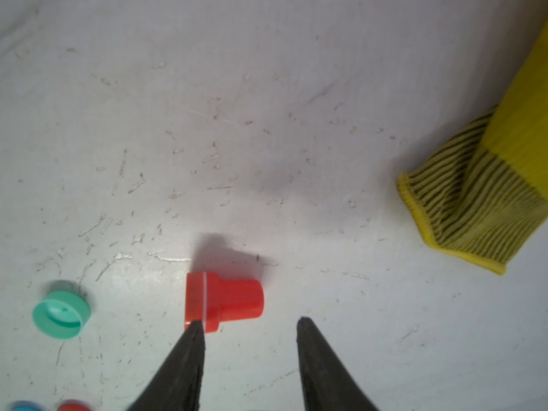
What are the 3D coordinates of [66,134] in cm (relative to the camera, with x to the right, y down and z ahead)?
(-9.2, -2.9, 9.1)

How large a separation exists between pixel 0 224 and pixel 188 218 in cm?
9.4

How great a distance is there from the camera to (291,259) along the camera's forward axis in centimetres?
12.7

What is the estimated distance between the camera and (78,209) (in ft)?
0.339

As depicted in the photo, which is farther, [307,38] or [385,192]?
[385,192]

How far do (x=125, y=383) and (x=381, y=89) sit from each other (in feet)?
0.715

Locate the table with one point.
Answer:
(245, 142)

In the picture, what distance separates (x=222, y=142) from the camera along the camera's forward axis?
0.333 feet

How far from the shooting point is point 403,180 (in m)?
0.110

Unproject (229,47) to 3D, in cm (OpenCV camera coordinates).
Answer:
(-1.8, -5.9, 8.9)

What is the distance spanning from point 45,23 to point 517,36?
0.186m

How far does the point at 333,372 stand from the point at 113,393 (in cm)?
16.8

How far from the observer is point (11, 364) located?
0.431ft

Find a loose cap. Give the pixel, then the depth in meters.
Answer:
(62, 314), 0.121 meters

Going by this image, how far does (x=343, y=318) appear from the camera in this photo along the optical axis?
14.6cm

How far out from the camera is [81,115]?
0.294 feet

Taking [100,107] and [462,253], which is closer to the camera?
[100,107]

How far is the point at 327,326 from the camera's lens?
0.147 meters

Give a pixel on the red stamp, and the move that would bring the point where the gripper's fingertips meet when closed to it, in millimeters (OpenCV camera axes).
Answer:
(223, 302), offset (-15, -4, 17)
